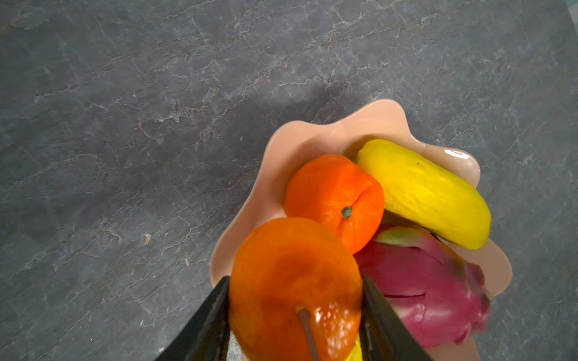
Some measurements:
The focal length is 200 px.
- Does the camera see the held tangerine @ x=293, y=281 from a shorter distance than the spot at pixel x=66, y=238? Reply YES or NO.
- YES
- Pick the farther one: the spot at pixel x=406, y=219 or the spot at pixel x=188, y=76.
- the spot at pixel x=188, y=76
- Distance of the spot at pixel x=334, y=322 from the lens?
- 2.8 inches
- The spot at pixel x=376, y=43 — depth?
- 10.1 inches
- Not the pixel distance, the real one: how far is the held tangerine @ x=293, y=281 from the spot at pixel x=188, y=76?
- 8.3 inches
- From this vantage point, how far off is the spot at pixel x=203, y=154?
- 7.8 inches
